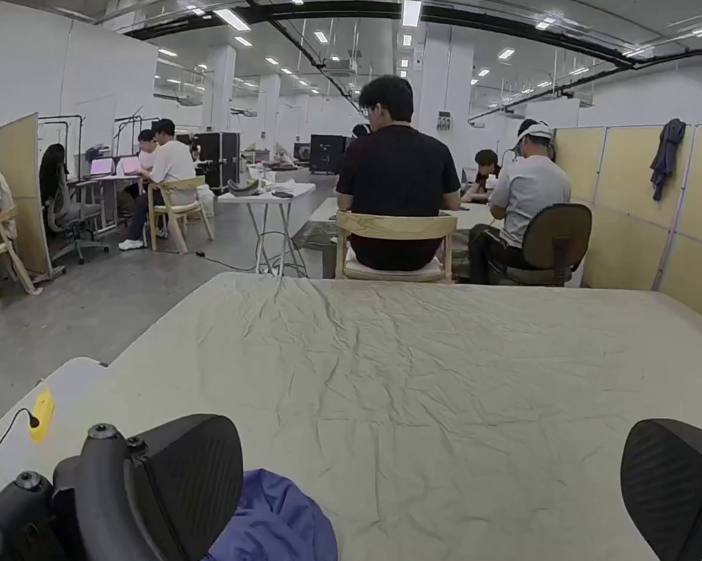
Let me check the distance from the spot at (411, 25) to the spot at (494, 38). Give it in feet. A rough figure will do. About 7 feet, straight-line.
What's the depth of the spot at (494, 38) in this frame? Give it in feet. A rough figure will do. 18 feet from the camera.
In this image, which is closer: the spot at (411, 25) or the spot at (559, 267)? The spot at (559, 267), I think.
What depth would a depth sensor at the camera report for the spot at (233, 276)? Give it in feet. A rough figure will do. It's roughly 4 feet from the lens.
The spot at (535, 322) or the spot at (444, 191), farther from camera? That would be the spot at (444, 191).
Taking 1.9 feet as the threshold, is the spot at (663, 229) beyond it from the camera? yes
